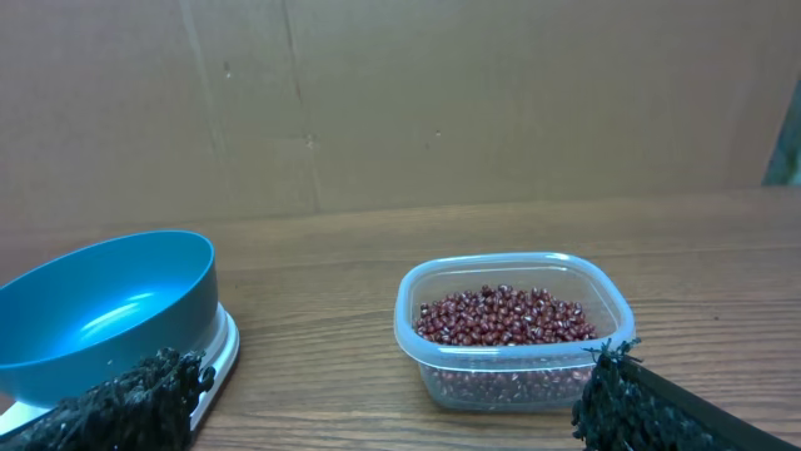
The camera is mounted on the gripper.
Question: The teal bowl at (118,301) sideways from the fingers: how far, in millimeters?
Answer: Left 261 mm.

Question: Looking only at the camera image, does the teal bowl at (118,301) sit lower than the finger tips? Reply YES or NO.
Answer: NO.

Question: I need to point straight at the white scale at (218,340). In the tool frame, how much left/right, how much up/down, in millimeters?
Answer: Left 152 mm, then down 159 mm.

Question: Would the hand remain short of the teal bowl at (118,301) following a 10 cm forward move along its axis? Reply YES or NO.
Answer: YES.

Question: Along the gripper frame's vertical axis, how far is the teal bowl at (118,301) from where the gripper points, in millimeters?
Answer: Down 150 mm.

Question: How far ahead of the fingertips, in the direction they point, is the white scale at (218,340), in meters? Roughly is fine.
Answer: ~0.20 m.

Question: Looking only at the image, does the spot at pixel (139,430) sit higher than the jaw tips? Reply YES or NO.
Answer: NO.

